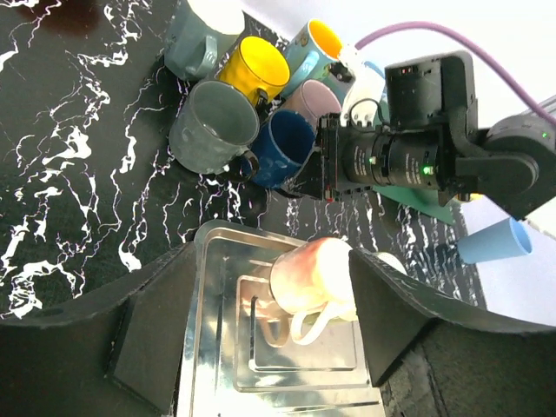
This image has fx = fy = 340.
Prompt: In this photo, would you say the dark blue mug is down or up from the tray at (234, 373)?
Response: Up

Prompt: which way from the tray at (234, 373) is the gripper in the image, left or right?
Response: Right

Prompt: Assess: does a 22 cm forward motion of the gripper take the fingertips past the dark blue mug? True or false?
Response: False

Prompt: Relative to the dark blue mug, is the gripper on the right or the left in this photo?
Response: Left

